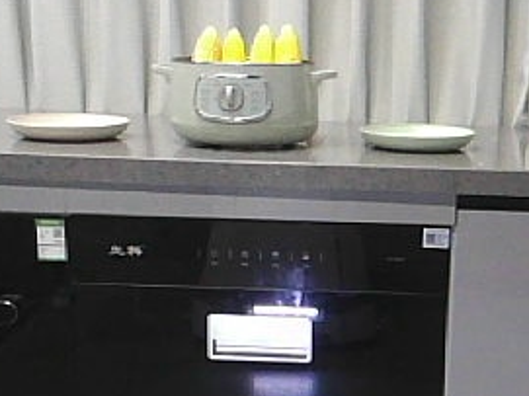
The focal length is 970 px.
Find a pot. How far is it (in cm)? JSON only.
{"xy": [223, 102], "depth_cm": 149.6}
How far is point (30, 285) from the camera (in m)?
1.503
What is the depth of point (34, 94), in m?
2.049
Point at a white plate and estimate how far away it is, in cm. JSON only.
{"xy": [61, 127], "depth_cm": 154.7}
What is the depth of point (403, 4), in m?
1.972
